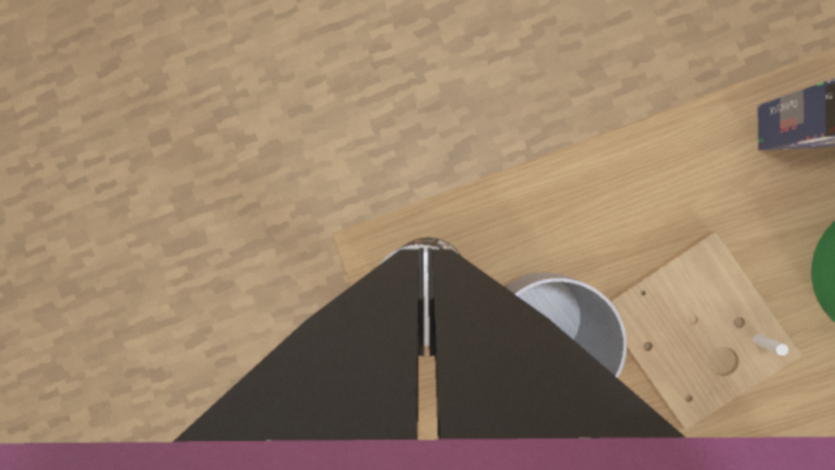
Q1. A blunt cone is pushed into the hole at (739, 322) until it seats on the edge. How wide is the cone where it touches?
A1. 1 cm.

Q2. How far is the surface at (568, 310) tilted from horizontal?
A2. 0°.

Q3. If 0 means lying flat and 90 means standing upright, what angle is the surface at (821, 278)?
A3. 90°.

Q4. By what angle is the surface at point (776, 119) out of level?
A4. 90°.

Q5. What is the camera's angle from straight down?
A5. 5°.

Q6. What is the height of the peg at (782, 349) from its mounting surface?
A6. 4 cm.

